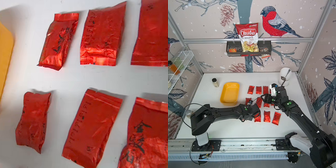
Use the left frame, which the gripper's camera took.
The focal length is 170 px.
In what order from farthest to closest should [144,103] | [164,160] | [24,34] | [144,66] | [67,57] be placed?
[24,34] → [67,57] → [144,66] → [144,103] → [164,160]

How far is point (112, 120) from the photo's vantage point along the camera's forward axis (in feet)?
0.852

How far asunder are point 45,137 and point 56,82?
0.095 metres

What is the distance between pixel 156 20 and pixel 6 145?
313 mm

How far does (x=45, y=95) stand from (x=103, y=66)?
10.7cm

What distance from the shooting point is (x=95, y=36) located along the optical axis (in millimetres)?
295

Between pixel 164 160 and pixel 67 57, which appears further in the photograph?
pixel 67 57

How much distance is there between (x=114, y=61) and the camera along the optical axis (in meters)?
0.287

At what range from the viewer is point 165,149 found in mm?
219

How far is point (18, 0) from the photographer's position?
0.435 metres

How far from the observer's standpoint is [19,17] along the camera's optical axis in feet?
1.360

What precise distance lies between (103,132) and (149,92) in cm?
7.7

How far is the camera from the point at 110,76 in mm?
292

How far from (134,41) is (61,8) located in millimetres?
164

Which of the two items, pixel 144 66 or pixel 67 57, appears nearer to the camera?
pixel 144 66

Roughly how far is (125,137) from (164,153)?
5.0cm

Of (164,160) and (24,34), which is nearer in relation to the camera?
(164,160)

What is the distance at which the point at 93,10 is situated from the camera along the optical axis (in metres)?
0.314

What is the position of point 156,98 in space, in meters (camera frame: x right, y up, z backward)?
(0.086, -0.019, -0.263)

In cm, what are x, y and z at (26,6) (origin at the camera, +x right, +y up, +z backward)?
(-14.3, 17.9, -41.6)

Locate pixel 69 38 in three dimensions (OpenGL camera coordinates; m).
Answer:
(-0.029, 0.076, -0.326)

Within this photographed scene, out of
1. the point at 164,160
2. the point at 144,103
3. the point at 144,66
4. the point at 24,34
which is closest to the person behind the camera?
the point at 164,160

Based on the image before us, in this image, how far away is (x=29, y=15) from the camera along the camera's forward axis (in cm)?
40.2
